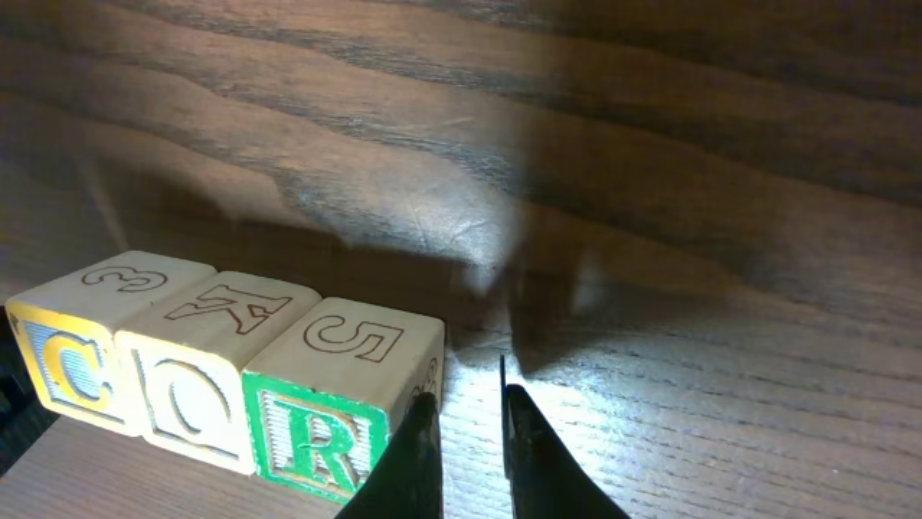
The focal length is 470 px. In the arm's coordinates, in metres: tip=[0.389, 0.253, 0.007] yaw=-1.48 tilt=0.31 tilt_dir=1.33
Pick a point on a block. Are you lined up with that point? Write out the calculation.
Block: at (68, 315)
Going straight down, the gripper lands at: (474, 388)
Error right in the image ≈ -0.078 m
Error up in the image ≈ 0.022 m
Image right, in the arm's axes = (cos(yaw), sin(yaw)) = (cos(-1.48), sin(-1.48)) = (0.091, -0.996)
Image up, in the arm's axes = (-sin(yaw), cos(yaw)) = (0.996, 0.091)
Move = error right · image right + error up · image up = -0.078 · (0.091, -0.996) + 0.022 · (0.996, 0.091) = (0.015, 0.080) m
Target = tip + move = (0.389, 0.253) + (0.015, 0.080) = (0.404, 0.333) m
Length of the move = √(0.015² + 0.080²) = 0.081 m
Lined up (within 0.02 m)? 0.081 ≥ 0.02, so no
